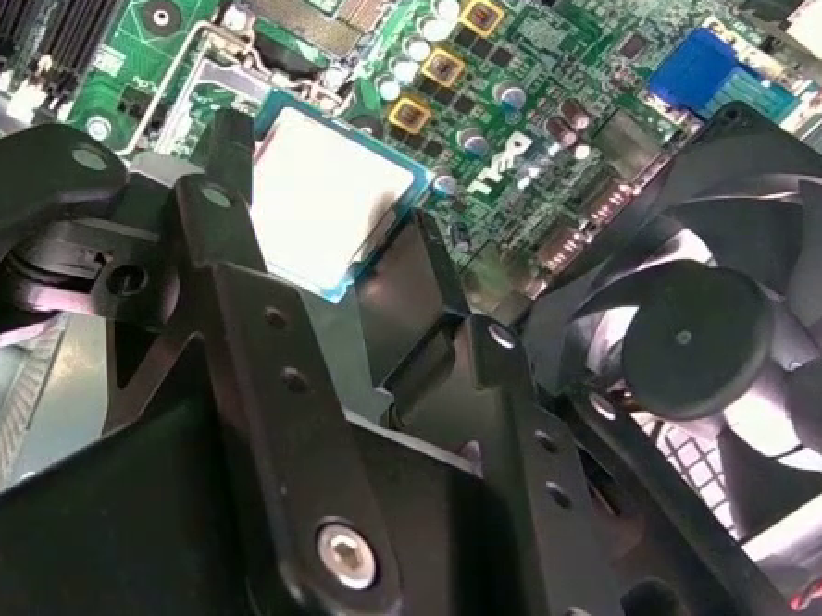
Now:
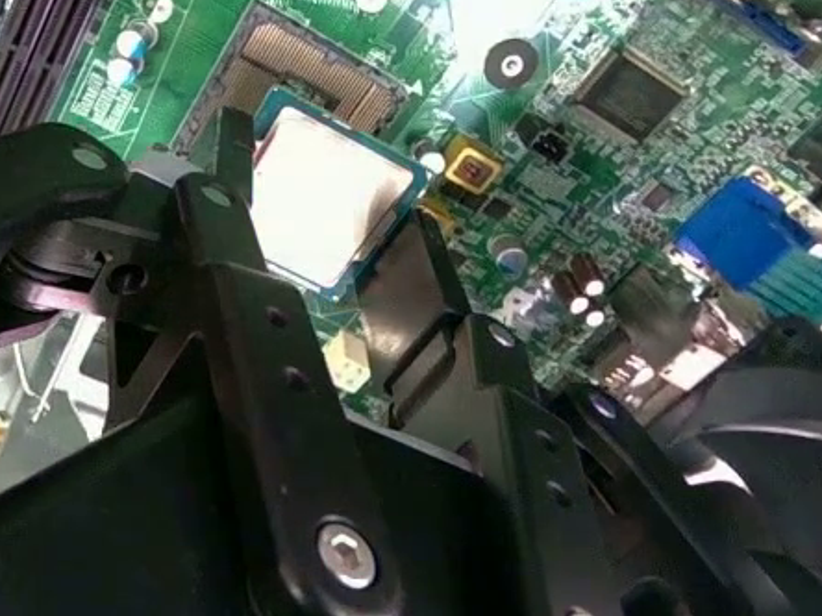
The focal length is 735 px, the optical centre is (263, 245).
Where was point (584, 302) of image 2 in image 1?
[573, 136]
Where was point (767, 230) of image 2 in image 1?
[720, 61]
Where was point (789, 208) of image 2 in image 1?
[741, 55]
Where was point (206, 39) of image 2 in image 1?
out of view
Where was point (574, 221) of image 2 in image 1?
[565, 68]
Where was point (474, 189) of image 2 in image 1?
[483, 33]
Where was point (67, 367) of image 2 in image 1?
hidden
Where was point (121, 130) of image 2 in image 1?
out of view
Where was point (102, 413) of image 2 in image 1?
hidden
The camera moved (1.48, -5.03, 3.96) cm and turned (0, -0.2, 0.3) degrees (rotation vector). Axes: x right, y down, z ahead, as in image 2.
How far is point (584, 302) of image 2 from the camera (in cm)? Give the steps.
Same point in image 1: (573, 136)
Lens distortion: small
Without the rotation = (573, 136) rotated by (0, 0.2, -0.3) degrees = (575, 134)
Shift in y = 134 - 302 = -168 px
Pixels from centre = 134 - 245 = -111 px
Depth = (focal length * move down - pixels from centre * move ahead) / shift = (735 * (-5.03) - (-111) * 3.96) / (-168) = (-3697.05 - (-439.56)) / (-168) = -3257.49 / (-168) = 19.4 cm
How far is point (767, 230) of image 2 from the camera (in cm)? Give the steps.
Same point in image 1: (720, 61)
Lens distortion: small
Without the rotation = (720, 61) rotated by (0, 0.2, -0.3) degrees = (723, 58)
Shift in y = 58 - 230 = -172 px
Pixels from centre = 58 - 245 = -187 px
Depth = (focal length * move down - pixels from centre * move ahead) / shift = (735 * (-5.03) - (-187) * 3.96) / (-172) = (-3697.05 - (-740.52)) / (-172) = -2956.53 / (-172) = 17.2 cm
